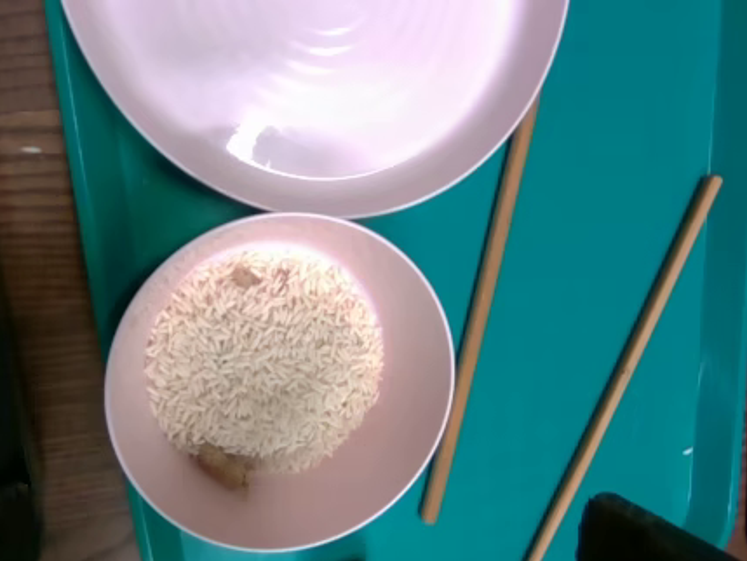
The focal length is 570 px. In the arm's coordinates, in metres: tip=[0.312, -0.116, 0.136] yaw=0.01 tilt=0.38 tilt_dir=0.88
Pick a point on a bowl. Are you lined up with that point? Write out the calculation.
Bowl: at (296, 511)
Going straight down, the gripper lands at: (228, 351)
Offset right in the picture ≈ 0.023 m
Offset up in the picture ≈ -0.060 m
Picture right, in the arm's axes = (cos(yaw), sin(yaw)) = (cos(0.01), sin(0.01)) = (1.000, 0.010)
Picture up, in the arm's axes = (-sin(yaw), cos(yaw)) = (-0.010, 1.000)
Move = offset right × picture right + offset up × picture up = 0.023 × (1.000, 0.010) + (-0.060) × (-0.010, 1.000) = (0.024, -0.060) m
Target = tip + move = (0.312, -0.116) + (0.024, -0.060) = (0.336, -0.176) m
Length of the move = √(0.024² + (-0.060)²) = 0.065 m
Lined up (within 0.02 m)? 0.065 ≥ 0.02, so no
